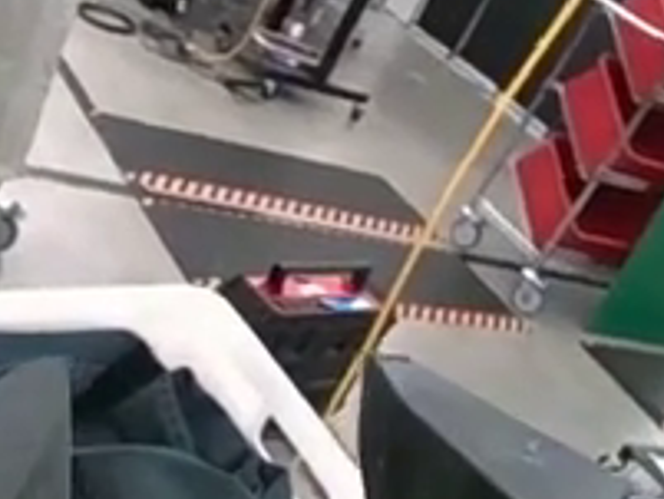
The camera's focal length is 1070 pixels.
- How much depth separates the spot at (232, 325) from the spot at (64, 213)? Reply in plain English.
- My estimate is 211 centimeters.
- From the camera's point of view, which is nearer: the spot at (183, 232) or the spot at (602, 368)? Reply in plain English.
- The spot at (183, 232) is nearer.
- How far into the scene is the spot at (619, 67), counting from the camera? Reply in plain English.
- Its depth is about 392 centimeters.
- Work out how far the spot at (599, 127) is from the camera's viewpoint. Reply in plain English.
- Looks like 395 centimeters.
